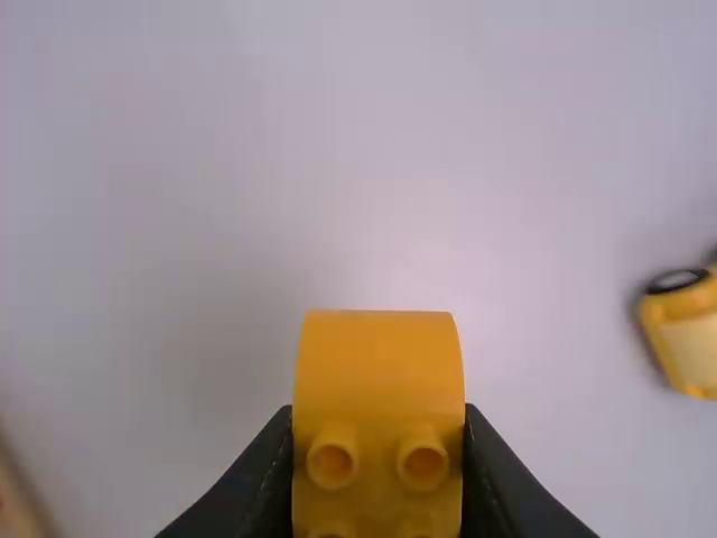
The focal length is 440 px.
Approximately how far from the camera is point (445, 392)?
0.081m

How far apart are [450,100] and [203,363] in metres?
0.177

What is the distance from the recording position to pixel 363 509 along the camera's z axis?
7.9 centimetres

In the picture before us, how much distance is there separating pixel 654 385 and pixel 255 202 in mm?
225

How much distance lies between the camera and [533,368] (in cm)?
22.0

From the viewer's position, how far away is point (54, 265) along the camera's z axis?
0.642ft

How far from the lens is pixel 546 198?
0.226 metres

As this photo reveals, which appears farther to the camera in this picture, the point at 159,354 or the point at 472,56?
the point at 472,56

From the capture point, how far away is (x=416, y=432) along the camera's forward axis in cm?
7.8

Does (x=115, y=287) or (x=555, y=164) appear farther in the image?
(x=555, y=164)

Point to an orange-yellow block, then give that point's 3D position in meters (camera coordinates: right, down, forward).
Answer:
(380, 371), at (0.002, 0.018, 0.082)

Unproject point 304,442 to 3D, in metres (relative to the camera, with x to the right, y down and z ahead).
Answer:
(-0.012, 0.031, 0.079)

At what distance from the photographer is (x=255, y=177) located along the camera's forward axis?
0.209 metres

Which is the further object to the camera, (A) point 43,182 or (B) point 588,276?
(B) point 588,276

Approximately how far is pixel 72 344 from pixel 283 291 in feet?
0.318

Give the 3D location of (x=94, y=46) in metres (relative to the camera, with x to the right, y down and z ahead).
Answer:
(-0.128, -0.106, 0.203)

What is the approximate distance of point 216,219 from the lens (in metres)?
0.206

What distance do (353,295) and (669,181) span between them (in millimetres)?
183
